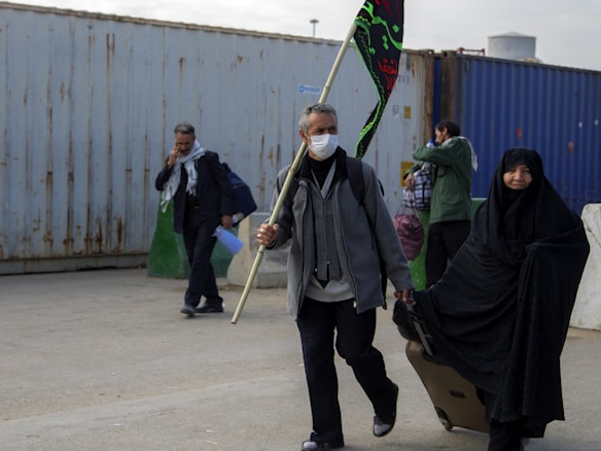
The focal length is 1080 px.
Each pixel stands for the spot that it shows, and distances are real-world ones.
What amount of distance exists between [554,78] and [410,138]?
421 cm

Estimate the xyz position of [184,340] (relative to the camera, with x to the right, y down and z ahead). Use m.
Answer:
(-0.93, 0.92, 8.70)

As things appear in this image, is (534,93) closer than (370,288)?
No

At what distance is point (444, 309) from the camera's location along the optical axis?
5.19m

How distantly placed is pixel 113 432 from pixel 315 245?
145 cm

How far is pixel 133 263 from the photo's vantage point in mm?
14462

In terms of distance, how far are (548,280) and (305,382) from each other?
99.7 inches

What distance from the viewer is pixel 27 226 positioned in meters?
13.0

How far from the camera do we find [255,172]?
609 inches

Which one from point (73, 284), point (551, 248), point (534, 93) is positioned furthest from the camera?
point (534, 93)

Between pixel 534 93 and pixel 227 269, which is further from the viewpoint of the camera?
pixel 534 93

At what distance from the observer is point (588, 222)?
33.6 ft

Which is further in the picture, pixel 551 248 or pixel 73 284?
pixel 73 284

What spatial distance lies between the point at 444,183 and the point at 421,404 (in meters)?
3.13

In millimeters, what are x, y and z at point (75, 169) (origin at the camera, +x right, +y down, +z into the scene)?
(-2832, -706, 13489)

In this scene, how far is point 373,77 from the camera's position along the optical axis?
6.01 meters

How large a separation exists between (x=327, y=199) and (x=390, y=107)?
12.3m

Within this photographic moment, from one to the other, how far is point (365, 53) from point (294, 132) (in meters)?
10.3

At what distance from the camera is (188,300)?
32.7ft

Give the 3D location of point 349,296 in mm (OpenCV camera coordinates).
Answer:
(233, 337, 5222)

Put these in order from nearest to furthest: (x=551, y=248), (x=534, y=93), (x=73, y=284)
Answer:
(x=551, y=248), (x=73, y=284), (x=534, y=93)

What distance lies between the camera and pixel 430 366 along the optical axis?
5.41 m

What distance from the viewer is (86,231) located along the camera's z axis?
13663 millimetres
